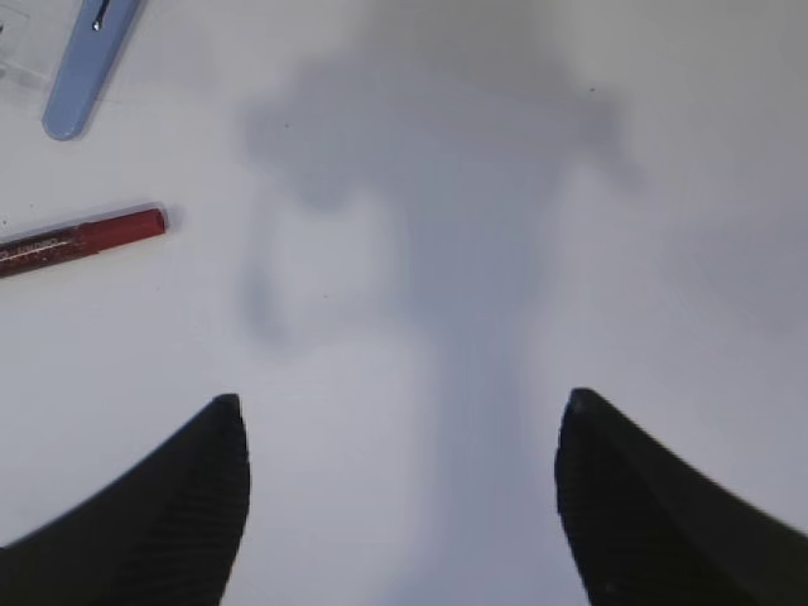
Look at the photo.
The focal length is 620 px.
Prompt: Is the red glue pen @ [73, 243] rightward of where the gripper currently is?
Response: No.

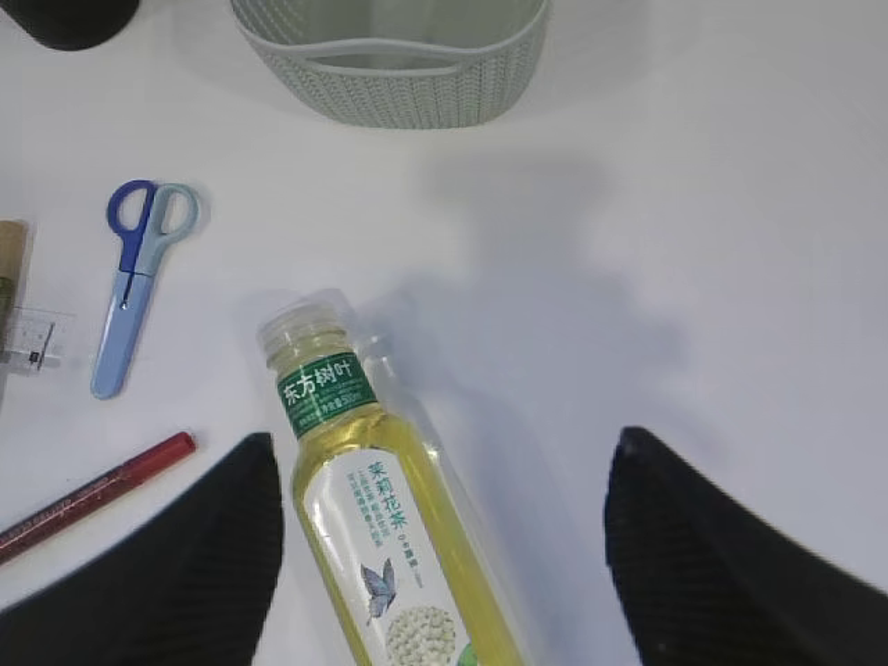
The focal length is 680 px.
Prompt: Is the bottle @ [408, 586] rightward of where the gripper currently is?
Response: No.

